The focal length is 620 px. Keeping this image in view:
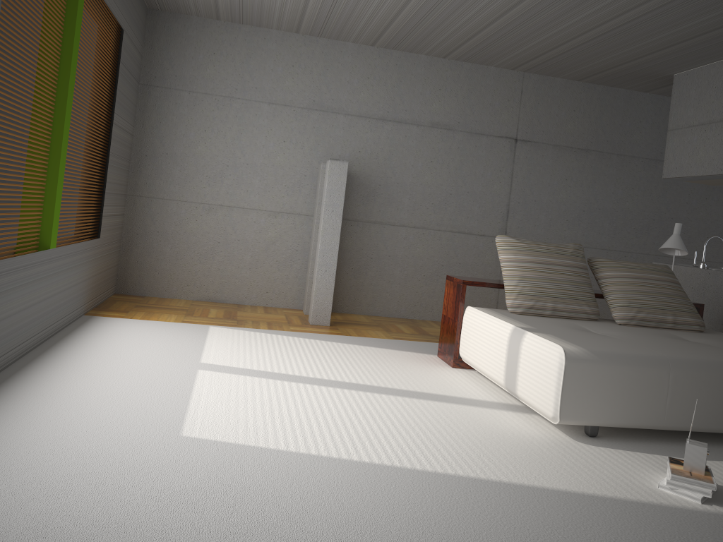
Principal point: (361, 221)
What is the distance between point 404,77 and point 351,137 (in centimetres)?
97

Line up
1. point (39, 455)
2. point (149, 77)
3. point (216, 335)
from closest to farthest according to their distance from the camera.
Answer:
point (39, 455) → point (216, 335) → point (149, 77)

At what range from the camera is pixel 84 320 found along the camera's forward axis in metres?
5.24

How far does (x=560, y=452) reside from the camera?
3316 millimetres

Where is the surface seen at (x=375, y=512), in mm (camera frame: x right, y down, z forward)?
(55, 1113, 2381)

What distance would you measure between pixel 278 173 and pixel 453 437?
438 centimetres

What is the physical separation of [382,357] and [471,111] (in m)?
3.62

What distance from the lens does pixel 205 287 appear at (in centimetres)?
700

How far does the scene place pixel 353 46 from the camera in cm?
726

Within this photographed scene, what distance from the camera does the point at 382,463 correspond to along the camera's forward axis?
2.88 meters

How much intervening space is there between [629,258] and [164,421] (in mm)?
6609

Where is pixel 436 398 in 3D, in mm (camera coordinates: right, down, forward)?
(492, 1161, 4087)

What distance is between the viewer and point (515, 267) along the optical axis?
16.3ft

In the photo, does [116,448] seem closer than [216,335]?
Yes

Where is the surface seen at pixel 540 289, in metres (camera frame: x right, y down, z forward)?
(1.39, 0.53, 4.86)

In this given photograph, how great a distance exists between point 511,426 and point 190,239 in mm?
4436

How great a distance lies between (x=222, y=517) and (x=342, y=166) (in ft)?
14.4

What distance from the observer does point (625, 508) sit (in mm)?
2685

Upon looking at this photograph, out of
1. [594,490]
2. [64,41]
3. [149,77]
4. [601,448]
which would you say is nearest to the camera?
[594,490]

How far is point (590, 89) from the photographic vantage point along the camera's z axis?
7.84 meters

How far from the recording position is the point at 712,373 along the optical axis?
3674 mm

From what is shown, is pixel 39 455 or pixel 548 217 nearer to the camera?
pixel 39 455

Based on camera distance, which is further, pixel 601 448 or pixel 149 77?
pixel 149 77
